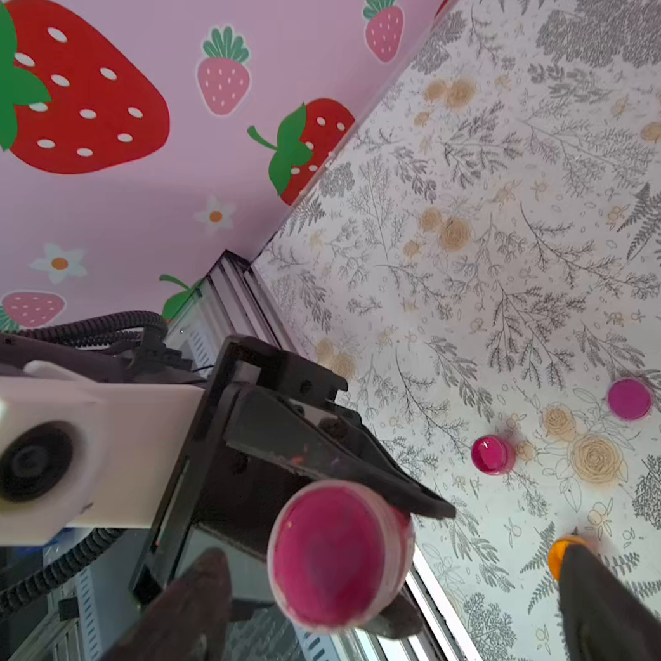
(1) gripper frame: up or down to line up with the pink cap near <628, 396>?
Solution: Down
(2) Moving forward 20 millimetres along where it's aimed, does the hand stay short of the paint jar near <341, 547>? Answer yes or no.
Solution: No
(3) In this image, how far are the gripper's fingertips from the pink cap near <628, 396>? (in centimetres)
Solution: 31.8 centimetres
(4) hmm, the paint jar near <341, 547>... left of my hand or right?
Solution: Left
